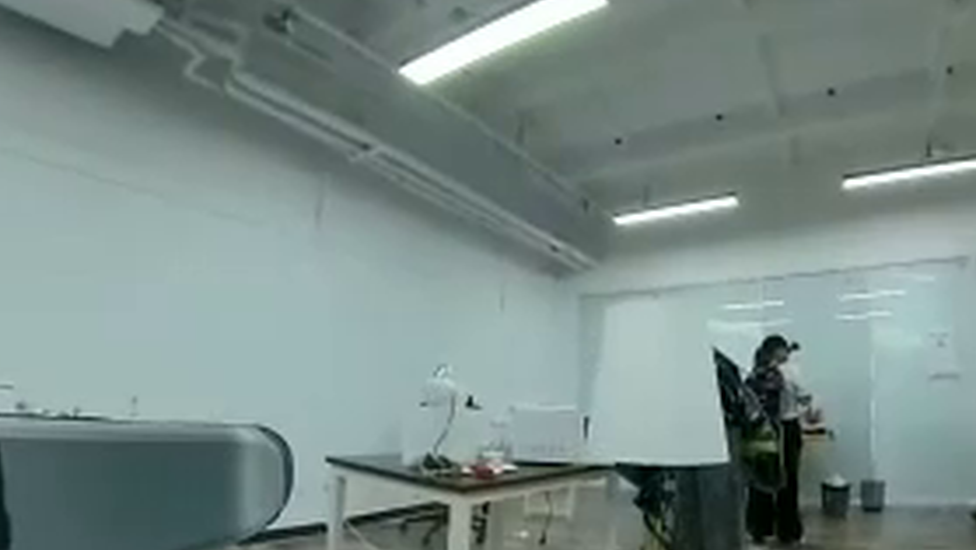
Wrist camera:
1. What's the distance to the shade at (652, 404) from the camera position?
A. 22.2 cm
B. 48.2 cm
B
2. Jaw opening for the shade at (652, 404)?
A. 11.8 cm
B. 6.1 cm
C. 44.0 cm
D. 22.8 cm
A
